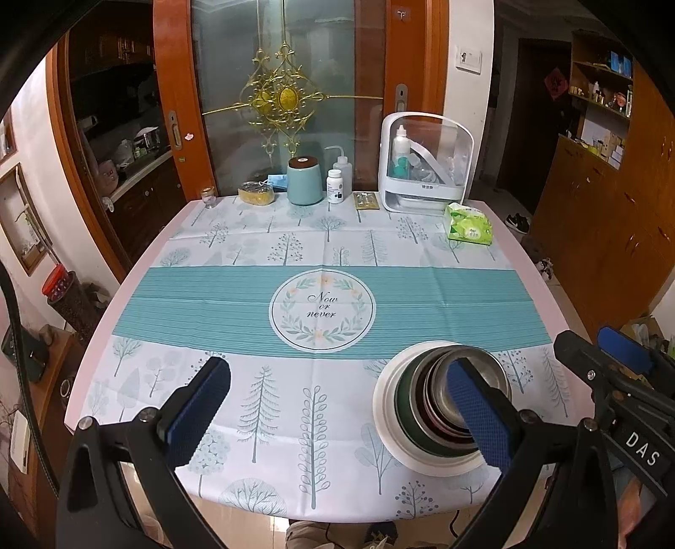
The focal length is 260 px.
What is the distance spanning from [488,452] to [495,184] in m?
3.70

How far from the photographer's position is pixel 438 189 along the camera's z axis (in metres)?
0.65

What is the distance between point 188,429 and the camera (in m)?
0.07

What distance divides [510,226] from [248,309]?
244.9cm

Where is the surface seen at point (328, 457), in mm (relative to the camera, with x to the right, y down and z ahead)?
(-10, 237, 303)

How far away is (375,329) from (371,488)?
10.72 inches

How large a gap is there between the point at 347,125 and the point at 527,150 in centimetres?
278.9

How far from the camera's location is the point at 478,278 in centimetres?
54.2

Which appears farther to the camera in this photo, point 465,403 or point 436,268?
point 436,268

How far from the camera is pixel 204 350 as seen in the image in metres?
0.42

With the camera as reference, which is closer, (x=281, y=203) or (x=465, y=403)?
(x=465, y=403)

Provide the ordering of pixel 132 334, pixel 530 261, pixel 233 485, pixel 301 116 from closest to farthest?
pixel 233 485 → pixel 132 334 → pixel 530 261 → pixel 301 116

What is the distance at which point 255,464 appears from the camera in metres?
0.29

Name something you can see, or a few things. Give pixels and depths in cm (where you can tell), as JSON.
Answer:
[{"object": "teal band", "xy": [190, 296]}, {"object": "green tissue pack", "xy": [468, 224], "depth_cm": 61.5}, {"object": "teal canister", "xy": [304, 182], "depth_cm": 71.5}, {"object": "white organiser box", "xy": [422, 169], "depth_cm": 62.3}]

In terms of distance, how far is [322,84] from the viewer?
619mm

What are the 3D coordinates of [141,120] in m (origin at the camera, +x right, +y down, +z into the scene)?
(-1.730, -1.478, 1.452)

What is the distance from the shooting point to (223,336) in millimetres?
446

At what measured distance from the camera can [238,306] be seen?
0.49 m
